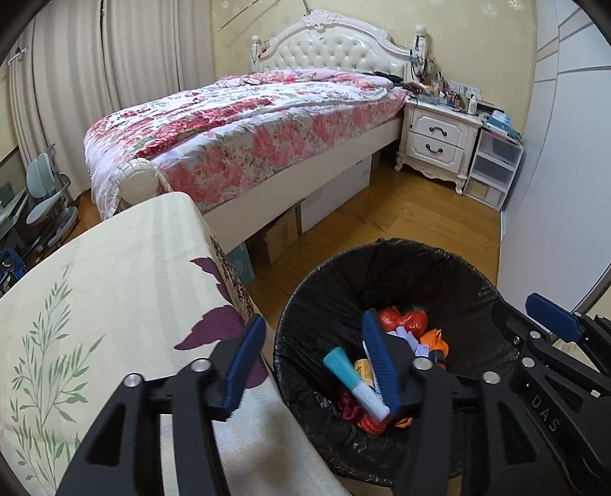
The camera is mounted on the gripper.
[request] how far away is the spot at pixel (143, 81) from the camera in this shot
Use cm.
[reply] 175.9 centimeters
[request] how far away is the spot at pixel (123, 336) from the camera in this shot
Use cm.
[reply] 13.6 centimeters
[request] how far away is the spot at pixel (197, 406) from the camera in this shot
Use cm.
[reply] 5.4 centimeters
[request] how far away is the spot at pixel (394, 131) from the camera in this shot
Use cm.
[reply] 146.3 centimeters
[request] how far away is the spot at pixel (153, 188) from the camera in this shot
Use cm.
[reply] 42.8 centimeters
[request] how far away is the spot at pixel (136, 103) from the camera in this shot
Use cm.
[reply] 184.2 centimeters
